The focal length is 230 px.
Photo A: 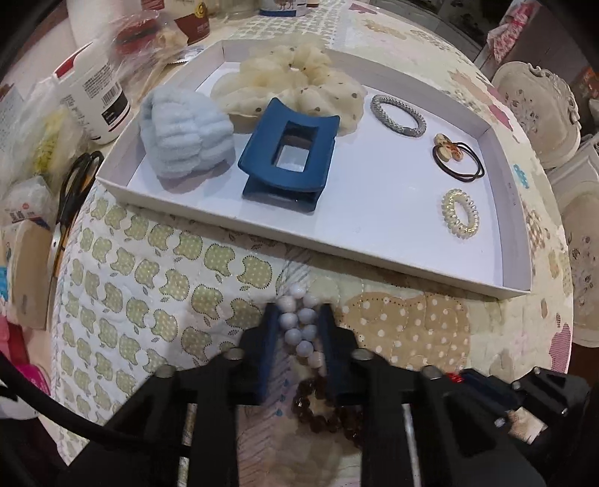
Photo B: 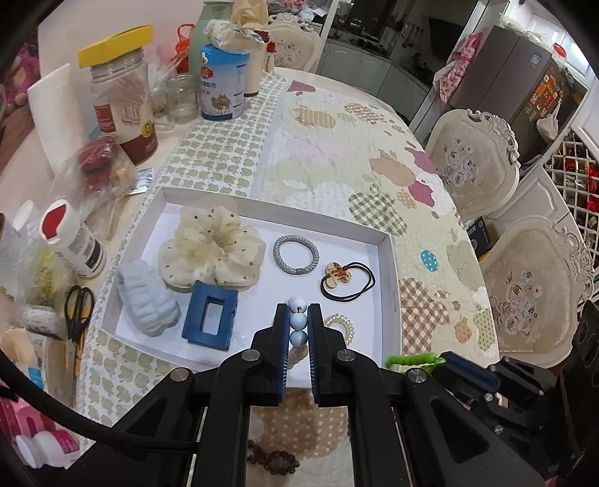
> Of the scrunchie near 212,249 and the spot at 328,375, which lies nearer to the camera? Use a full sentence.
Looking at the scrunchie near 212,249 and the spot at 328,375, the camera sits closer to the spot at 328,375.
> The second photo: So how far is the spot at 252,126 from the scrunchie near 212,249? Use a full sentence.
The estimated distance from the scrunchie near 212,249 to the spot at 252,126 is 32.1 centimetres.
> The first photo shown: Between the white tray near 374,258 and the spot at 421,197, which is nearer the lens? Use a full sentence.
Of the spot at 421,197 and the white tray near 374,258, the camera is closer to the white tray near 374,258.
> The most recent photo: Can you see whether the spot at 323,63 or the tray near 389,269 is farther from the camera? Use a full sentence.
Between the spot at 323,63 and the tray near 389,269, the object deeper in the scene is the spot at 323,63.
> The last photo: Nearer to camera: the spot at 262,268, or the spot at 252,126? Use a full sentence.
Of the spot at 262,268 and the spot at 252,126, the lower depth value goes to the spot at 262,268.
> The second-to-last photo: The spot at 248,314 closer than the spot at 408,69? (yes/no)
yes
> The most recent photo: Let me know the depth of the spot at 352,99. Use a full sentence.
In camera coordinates, the spot at 352,99 has a depth of 64.9 centimetres.
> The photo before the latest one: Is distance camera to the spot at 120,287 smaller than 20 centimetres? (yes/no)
yes
